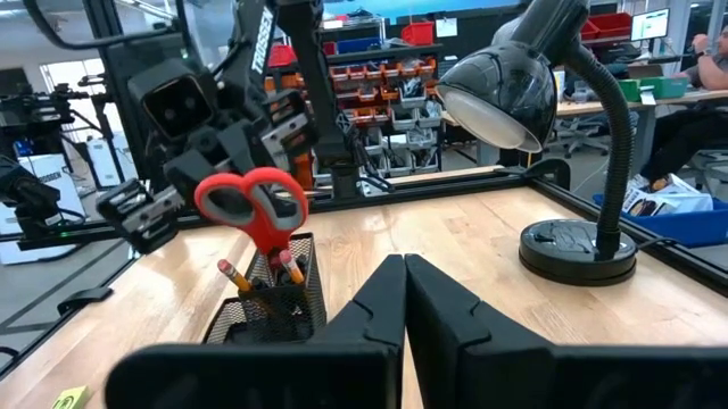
Of the two, point <255, 291> and point <532, 86>, the one nearest the camera is point <255, 291>.
From the lens, point <367, 308> is about 2.8 inches away.
From where the picture was taken, point <564, 366> is about 1.3 inches away.
For point <420, 128> versus point <49, 59>, closer to the camera is point <420, 128>.
From the lens, point <232, 150> is about 11.0 inches away.
From point <232, 150> to point <532, 86> it is 10.9 inches.
